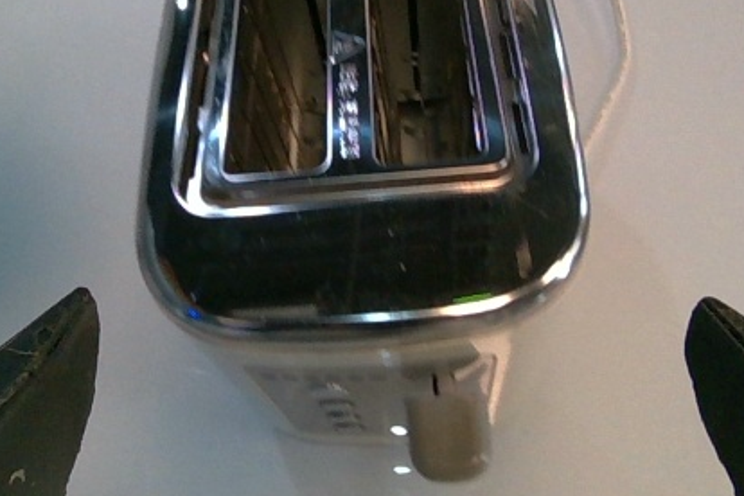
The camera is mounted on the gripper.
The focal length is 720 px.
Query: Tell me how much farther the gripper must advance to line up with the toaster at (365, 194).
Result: 11.7 centimetres.
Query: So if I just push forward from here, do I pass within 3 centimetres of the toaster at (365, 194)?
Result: No.
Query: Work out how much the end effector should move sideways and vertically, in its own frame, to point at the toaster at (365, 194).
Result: Right by 0.2 centimetres and down by 5.5 centimetres.
